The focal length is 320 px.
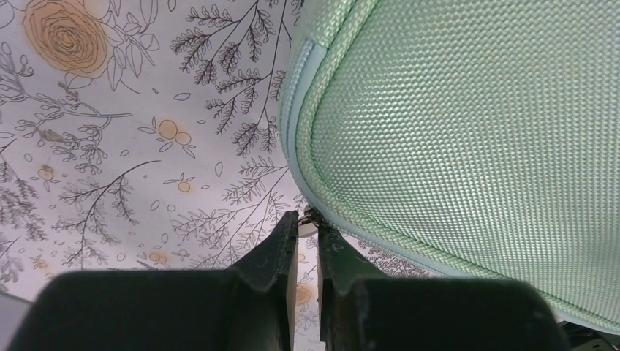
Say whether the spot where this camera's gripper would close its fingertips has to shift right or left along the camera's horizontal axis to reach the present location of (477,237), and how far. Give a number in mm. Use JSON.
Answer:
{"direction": "right", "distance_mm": 65}

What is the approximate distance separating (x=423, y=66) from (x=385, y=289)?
76 millimetres

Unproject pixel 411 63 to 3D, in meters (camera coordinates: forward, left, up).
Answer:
(0.089, -0.029, 0.033)

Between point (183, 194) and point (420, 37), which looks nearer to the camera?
point (420, 37)

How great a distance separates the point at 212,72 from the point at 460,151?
13.5cm

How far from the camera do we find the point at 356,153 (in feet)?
0.331

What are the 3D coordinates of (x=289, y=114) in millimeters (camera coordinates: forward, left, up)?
(97, 7, 20)

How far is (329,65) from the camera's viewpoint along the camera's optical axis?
0.294ft

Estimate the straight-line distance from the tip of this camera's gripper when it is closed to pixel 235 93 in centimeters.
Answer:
8.5

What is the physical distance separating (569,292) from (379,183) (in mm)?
106

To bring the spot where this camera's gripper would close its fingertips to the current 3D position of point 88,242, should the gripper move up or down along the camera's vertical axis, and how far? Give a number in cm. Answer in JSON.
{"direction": "down", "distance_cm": 3.0}

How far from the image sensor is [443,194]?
4.27 inches

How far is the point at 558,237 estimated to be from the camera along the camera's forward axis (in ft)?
0.390

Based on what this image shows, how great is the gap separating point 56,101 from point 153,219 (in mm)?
94

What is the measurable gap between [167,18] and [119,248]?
0.589ft

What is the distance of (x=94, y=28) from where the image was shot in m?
0.159

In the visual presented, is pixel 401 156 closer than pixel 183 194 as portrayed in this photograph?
Yes

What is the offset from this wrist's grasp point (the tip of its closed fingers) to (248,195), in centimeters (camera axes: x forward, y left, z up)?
(7.0, 4.2, 0.7)

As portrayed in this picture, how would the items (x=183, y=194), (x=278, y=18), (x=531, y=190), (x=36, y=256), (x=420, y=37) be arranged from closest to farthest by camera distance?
(x=420, y=37) < (x=531, y=190) < (x=278, y=18) < (x=183, y=194) < (x=36, y=256)

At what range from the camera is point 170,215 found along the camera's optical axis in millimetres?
228

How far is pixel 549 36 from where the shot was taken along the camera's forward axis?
87 mm

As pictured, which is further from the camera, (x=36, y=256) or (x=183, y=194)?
(x=36, y=256)

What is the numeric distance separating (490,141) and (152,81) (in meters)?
0.170

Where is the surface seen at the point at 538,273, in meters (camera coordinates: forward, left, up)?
(0.130, -0.095, -0.040)

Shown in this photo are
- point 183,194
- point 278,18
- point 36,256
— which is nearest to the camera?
point 278,18

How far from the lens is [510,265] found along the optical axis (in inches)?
4.99

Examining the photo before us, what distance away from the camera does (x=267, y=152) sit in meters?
0.201
